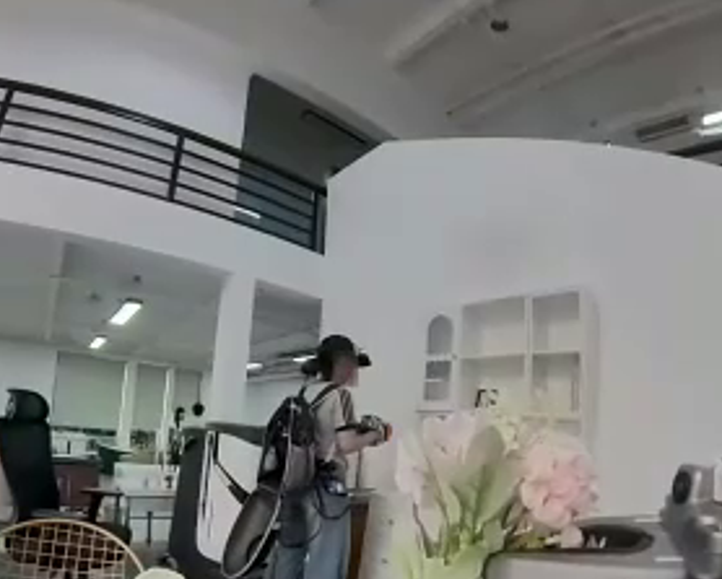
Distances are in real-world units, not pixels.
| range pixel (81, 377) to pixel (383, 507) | 4.9 metres |
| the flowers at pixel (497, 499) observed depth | 0.2 metres |
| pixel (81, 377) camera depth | 4.6 metres |
